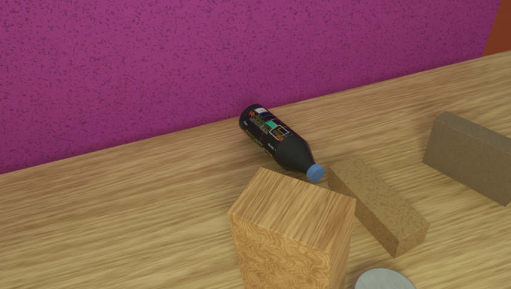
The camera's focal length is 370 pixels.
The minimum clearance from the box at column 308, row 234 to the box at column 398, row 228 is 8.4cm.
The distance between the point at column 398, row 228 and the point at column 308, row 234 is 21.4cm.
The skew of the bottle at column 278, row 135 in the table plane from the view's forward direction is 28°.
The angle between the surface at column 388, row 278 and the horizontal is 0°.
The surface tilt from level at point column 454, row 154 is 90°.
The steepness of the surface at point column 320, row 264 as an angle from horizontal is 90°.
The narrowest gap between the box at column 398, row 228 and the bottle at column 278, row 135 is 0.6cm.
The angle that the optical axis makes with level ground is 41°.
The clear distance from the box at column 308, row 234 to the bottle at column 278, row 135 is 13.6cm.
